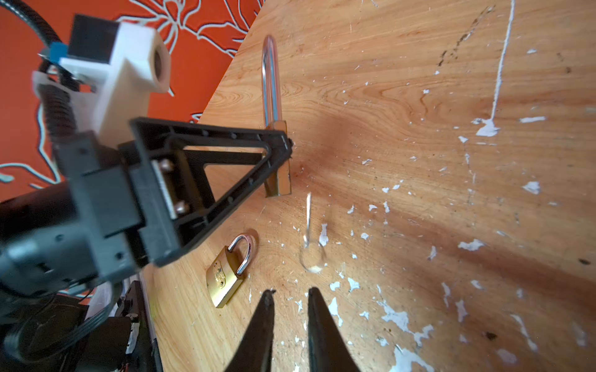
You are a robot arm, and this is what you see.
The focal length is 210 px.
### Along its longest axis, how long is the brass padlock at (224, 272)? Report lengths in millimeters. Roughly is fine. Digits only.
76

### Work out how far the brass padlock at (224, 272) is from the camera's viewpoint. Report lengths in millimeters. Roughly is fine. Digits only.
231

